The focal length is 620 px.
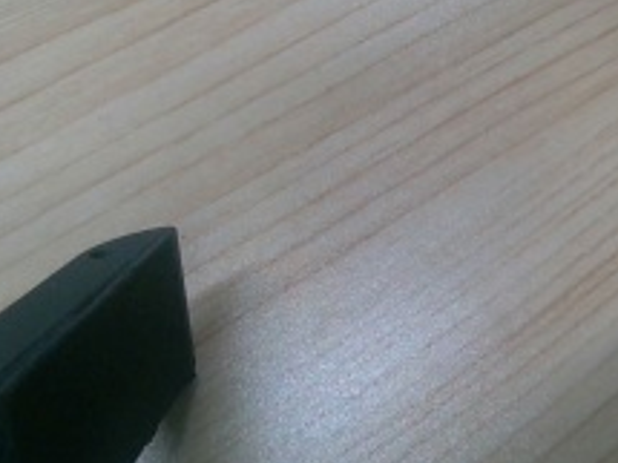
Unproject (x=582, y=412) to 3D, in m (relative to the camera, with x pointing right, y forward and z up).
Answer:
(0.041, 0.089, -0.027)

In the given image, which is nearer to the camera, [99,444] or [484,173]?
[99,444]

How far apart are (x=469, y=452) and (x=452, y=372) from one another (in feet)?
0.039

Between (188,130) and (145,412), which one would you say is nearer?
(145,412)

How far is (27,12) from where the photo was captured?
0.452 feet

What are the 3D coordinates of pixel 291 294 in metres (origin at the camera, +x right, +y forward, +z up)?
(-0.002, 0.104, -0.010)

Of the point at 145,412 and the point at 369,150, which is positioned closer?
the point at 145,412

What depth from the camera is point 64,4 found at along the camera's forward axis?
0.451 ft

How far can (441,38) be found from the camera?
0.395 ft

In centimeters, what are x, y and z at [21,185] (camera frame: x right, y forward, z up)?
(-4.9, 12.0, 0.8)

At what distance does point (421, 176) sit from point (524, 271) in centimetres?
2.5

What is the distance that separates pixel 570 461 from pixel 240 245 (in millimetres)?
62

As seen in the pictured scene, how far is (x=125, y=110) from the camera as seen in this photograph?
12.4 cm

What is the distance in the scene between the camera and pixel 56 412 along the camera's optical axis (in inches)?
2.48

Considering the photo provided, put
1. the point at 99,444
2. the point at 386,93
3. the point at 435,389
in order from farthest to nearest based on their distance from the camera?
the point at 386,93 > the point at 435,389 > the point at 99,444

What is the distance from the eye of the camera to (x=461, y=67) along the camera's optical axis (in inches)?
4.61

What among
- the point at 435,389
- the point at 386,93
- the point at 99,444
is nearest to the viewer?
the point at 99,444

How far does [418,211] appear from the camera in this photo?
0.106 meters

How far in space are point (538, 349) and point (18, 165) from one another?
0.096 metres

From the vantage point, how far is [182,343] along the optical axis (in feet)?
0.282

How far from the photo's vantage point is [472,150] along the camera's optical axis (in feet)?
0.359

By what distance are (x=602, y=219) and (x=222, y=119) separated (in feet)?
0.233

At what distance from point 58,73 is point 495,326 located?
9.6 cm
